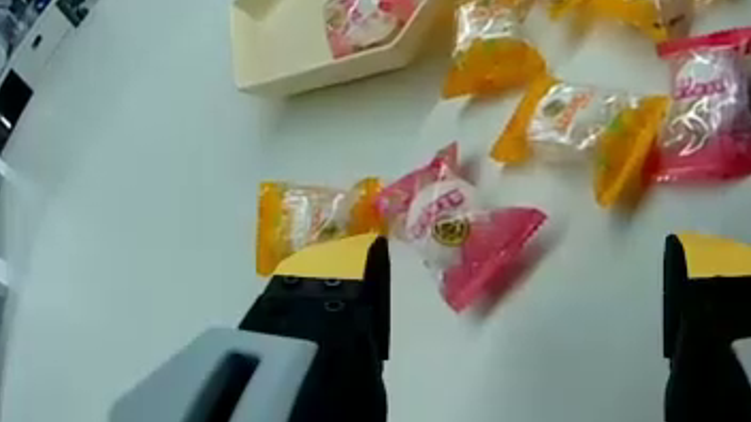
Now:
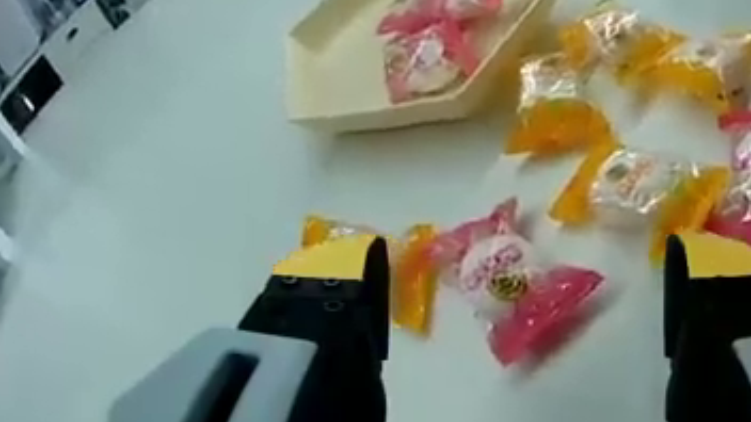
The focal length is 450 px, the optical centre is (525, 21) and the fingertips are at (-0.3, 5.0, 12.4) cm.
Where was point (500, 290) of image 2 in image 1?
[444, 236]
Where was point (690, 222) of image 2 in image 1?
[629, 156]
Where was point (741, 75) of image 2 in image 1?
[680, 3]
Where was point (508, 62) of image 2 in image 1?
[443, 7]
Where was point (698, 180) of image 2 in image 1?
[636, 111]
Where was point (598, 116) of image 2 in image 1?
[533, 53]
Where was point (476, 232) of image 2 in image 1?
[420, 181]
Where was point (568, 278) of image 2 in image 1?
[511, 218]
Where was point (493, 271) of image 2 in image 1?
[436, 217]
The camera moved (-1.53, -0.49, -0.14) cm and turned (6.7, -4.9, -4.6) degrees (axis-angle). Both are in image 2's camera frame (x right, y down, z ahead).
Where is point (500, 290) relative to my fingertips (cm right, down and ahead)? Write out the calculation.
Same point in image 1: (444, 236)
Lens distortion: too large to triangulate
Depth by eye ≈ 14.2 cm
Right of the camera ≈ -0.9 cm
Down from the camera ≈ 9.8 cm
Offset = (right, down, depth) - fingertips = (-0.9, 9.8, 14.2) - (-0.3, 5.0, 12.4) = (-0.6, 4.8, 1.8) cm
If I closed now, would that point be between the fingertips? no
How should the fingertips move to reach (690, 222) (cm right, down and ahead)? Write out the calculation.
Same point in image 1: (629, 156)
Lens distortion: too large to triangulate
Depth by eye ≈ 14.9 cm
Right of the camera ≈ 6.2 cm
Down from the camera ≈ 7.6 cm
Offset = (right, down, depth) - fingertips = (6.2, 7.6, 14.9) - (-0.3, 5.0, 12.4) = (6.5, 2.6, 2.5) cm
If I closed now, would that point be between the fingertips? no
